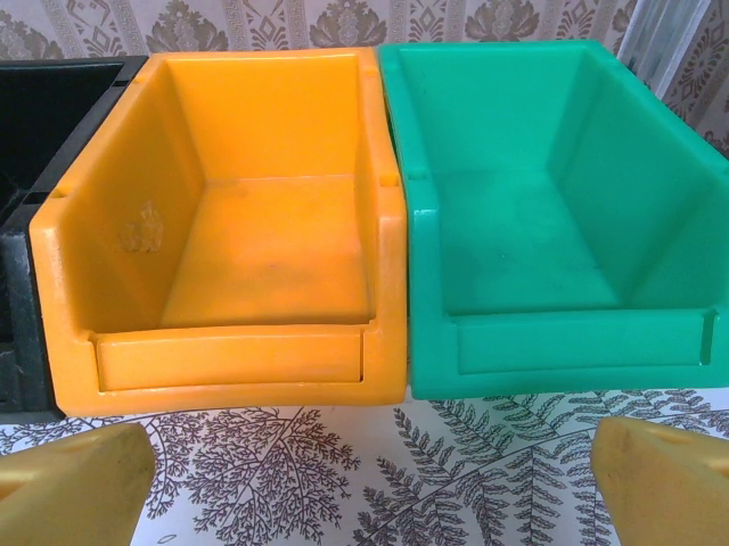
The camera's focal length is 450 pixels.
### How far away from the viewer does the yellow-orange bin at (228, 358) sit?
a) 14.8 centimeters
b) 7.3 centimeters
a

### What's the depth to the spot at pixel (455, 512)?
a) 15.6 centimeters
b) 10.5 centimeters
c) 7.1 centimeters
d) 23.1 centimeters
a

### please estimate depth for the spot at pixel (467, 87)
a) 17.2 centimeters
b) 24.7 centimeters
c) 11.9 centimeters
d) 8.3 centimeters
b

### So how far is the spot at pixel (467, 87) from the yellow-orange bin at (228, 358)?
a) 19.5 centimeters
b) 10.0 centimeters
c) 38.1 centimeters
d) 5.1 centimeters
a

### From where the camera stands, is the spot at pixel (458, 465) or the spot at pixel (75, 447) closer?
a) the spot at pixel (75, 447)
b) the spot at pixel (458, 465)
a

### Find the distance between the spot at pixel (440, 495) and the camera.
a) 3.4 centimeters
b) 16.0 centimeters
c) 5.7 centimeters
d) 9.5 centimeters
b

### The spot at pixel (72, 36) and the spot at pixel (455, 512): distance?
a) 27.3 centimeters
b) 45.6 centimeters
b

